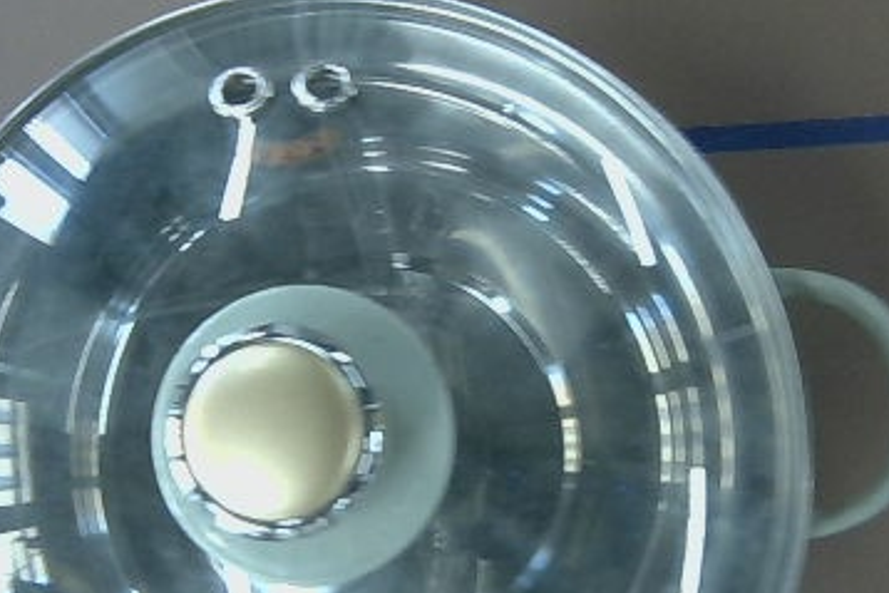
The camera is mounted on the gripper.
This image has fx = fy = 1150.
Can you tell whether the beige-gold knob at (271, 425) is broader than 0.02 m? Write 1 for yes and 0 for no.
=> 1
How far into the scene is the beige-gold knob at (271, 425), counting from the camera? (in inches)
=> 9.1
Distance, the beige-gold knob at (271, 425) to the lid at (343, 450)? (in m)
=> 0.015
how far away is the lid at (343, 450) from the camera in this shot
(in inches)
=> 9.1
